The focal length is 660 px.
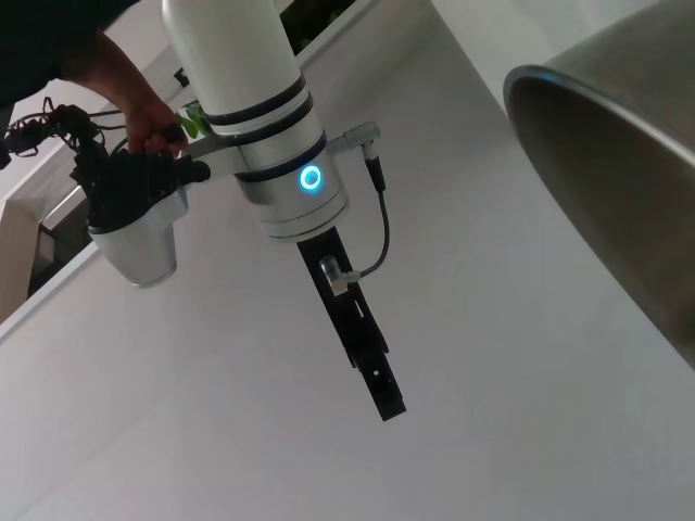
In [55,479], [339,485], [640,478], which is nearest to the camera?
[640,478]

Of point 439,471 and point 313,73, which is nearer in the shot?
point 439,471

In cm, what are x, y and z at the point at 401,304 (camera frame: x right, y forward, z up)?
(6.0, 64.9, -4.1)

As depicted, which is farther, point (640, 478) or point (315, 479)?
point (315, 479)

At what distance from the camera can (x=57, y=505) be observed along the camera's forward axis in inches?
28.98

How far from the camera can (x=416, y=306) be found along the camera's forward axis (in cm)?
64.1

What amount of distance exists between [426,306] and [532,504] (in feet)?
0.66

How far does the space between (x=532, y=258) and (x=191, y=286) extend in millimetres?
396

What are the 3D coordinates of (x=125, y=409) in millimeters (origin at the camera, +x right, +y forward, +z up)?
(-242, 750, -165)

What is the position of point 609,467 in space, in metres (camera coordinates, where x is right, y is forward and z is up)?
(0.199, 0.493, -0.151)

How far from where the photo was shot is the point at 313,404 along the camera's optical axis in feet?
2.10

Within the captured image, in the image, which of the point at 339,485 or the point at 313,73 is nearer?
the point at 339,485

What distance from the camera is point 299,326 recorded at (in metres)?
0.69

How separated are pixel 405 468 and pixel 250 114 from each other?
1.122 feet

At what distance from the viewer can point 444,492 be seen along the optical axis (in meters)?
0.55

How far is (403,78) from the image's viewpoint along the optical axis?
782 millimetres

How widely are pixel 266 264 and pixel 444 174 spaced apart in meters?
0.22

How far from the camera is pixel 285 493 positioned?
0.61 m

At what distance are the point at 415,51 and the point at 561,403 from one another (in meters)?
0.46

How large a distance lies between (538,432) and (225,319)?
0.36 meters

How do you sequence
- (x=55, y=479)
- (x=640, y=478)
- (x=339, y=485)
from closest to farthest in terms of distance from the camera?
(x=640, y=478) < (x=339, y=485) < (x=55, y=479)

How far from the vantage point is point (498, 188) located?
0.66m

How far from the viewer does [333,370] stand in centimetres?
64.8
